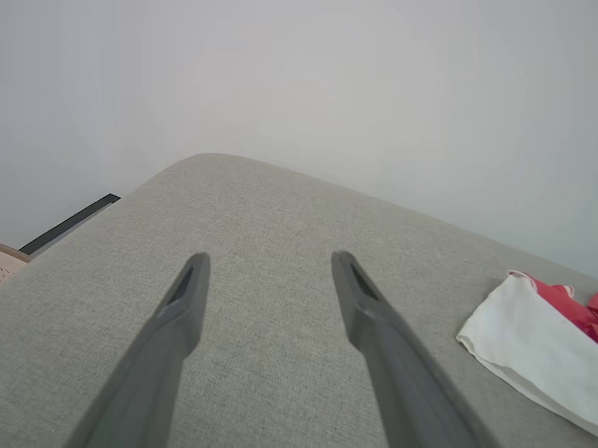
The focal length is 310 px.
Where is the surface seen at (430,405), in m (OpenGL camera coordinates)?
(0.024, -0.033, -0.058)

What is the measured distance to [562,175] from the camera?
1.860 ft

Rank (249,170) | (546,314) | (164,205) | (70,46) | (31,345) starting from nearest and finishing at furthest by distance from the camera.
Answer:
(31,345), (546,314), (164,205), (249,170), (70,46)

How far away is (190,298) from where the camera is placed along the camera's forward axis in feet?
0.27

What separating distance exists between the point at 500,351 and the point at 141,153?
2.646ft

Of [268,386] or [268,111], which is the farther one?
[268,111]

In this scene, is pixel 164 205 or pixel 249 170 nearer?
pixel 164 205

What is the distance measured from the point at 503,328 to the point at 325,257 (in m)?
0.17

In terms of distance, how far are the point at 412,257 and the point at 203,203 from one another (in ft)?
0.81

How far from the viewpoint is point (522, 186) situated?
0.59 metres

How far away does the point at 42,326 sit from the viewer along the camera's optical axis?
20.0 centimetres

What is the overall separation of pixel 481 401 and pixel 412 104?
18.47 inches

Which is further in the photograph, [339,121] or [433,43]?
[339,121]

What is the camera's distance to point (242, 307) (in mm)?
244

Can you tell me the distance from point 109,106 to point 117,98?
1.41 inches

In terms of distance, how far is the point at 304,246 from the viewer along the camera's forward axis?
0.32 meters

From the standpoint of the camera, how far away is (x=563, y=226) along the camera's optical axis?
616 mm

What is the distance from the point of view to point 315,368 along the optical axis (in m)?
0.22

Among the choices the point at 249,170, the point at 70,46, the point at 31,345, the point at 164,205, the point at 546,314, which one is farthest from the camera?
the point at 70,46

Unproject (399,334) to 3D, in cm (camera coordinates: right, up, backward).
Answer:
(2.3, -2.5, -7.2)

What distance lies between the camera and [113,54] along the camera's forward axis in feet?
2.02

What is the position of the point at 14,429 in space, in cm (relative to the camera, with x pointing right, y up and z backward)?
(-16.0, -11.7, -15.3)

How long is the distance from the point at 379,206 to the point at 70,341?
37.8 centimetres
